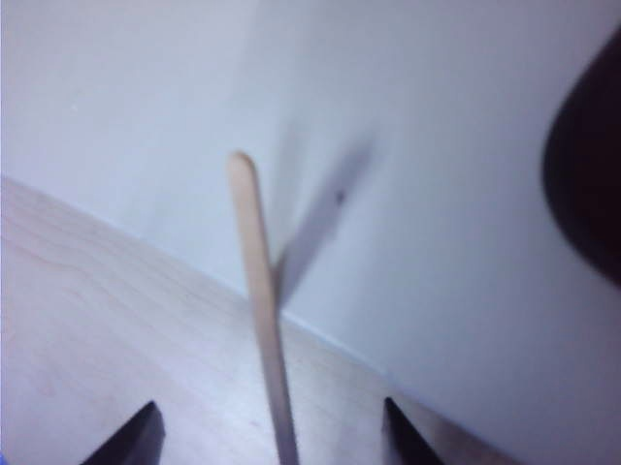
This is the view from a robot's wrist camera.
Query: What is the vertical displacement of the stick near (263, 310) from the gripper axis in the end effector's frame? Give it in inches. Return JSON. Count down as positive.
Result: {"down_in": -1.1}
